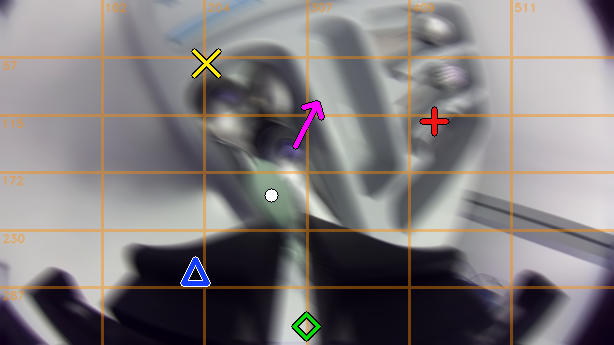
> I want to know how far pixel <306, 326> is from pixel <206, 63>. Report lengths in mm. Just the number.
272
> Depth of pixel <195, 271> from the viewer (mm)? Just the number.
36
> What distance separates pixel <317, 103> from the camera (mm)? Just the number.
115
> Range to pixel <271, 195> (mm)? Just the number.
83
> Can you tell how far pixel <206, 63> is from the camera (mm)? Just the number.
89
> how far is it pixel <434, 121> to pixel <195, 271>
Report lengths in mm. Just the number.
253
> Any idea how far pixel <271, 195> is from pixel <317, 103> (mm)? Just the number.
58
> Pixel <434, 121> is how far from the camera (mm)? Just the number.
208
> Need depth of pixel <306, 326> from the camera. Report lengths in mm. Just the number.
204
